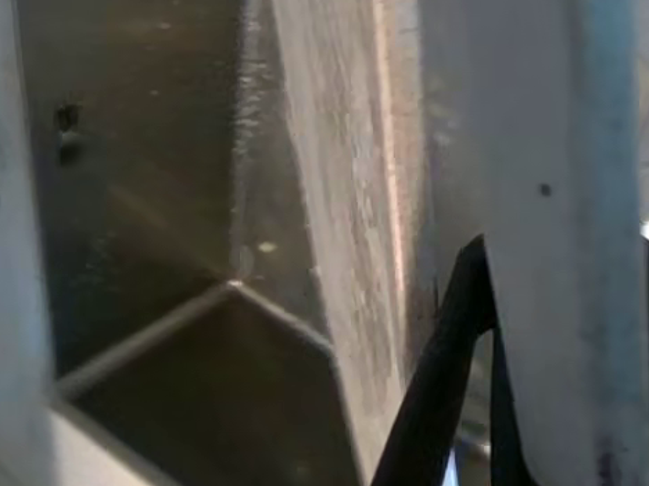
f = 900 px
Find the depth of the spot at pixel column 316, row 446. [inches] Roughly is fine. 33 inches
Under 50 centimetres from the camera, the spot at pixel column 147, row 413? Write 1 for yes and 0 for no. 0
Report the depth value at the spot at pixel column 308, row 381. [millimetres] 905 millimetres
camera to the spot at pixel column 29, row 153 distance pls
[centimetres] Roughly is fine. 72 centimetres
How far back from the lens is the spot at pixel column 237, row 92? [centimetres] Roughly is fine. 86 centimetres
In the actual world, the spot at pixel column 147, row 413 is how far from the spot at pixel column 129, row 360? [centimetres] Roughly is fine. 7 centimetres
